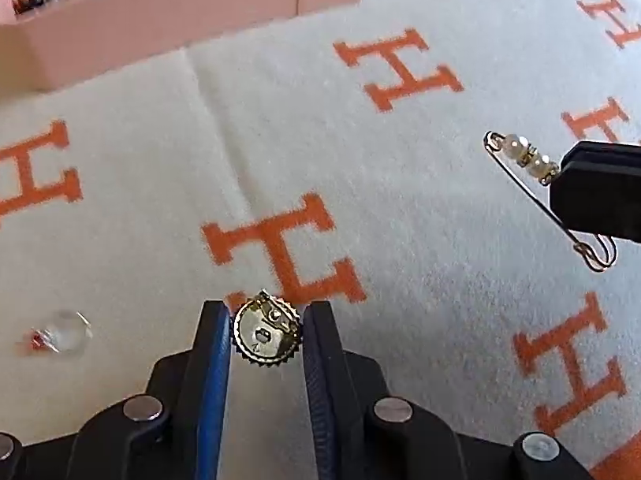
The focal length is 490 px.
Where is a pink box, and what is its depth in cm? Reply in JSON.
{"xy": [180, 4], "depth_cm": 20.2}
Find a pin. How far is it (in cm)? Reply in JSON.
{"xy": [267, 324], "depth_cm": 12.3}
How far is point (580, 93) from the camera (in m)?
0.206
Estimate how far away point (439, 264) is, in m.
0.168
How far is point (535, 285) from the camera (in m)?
0.162
